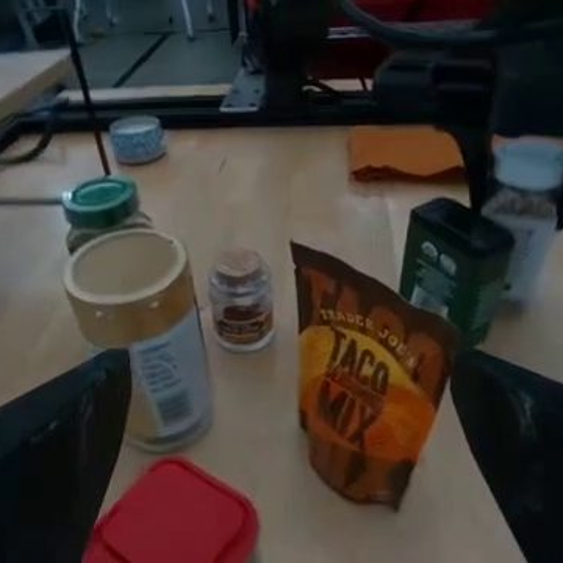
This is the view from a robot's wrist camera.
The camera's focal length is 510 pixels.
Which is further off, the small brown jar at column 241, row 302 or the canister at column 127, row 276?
small brown jar
